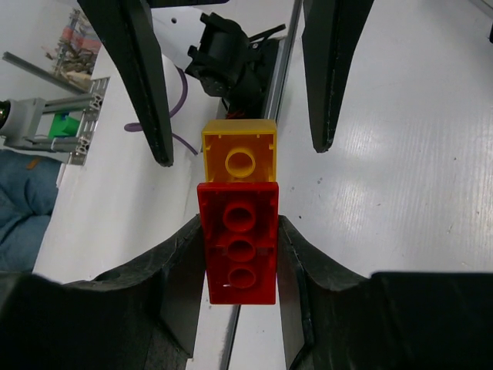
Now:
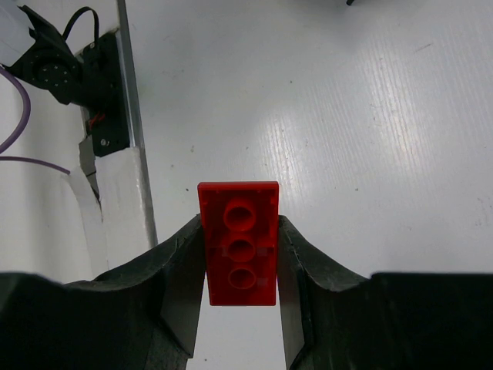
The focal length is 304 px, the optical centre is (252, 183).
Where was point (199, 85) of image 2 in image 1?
[349, 122]
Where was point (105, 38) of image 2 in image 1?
[269, 42]
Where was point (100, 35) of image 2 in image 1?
[267, 39]
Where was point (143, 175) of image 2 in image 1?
hidden
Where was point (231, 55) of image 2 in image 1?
[395, 106]
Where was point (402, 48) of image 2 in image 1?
out of view
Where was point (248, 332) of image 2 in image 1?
out of view
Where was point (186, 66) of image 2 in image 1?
[342, 99]
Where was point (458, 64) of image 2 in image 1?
out of view
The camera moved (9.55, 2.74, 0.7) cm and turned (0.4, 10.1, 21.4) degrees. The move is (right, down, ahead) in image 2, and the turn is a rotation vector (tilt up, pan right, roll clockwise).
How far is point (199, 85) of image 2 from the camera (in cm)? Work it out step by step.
Same point in image 1: (349, 122)
Lens distortion: small
Without the rotation = (349, 122) rotated by (-0.4, -10.1, -21.4) degrees = (266, 106)
Parallax in x = 266 - 199 = 67 px
Pixels from centre = 266 - 252 = 14 px
Depth = (focal length * move right - pixels from centre * move ahead) / parallax = (304 * 9.55 - 14 * 0.7) / 67 = (2903.2 - 9.8) / 67 = 2893.4 / 67 = 43.2 cm
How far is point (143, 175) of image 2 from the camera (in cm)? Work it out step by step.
Same point in image 1: hidden, so can't triangulate
Estimated depth ~ 45.4 cm
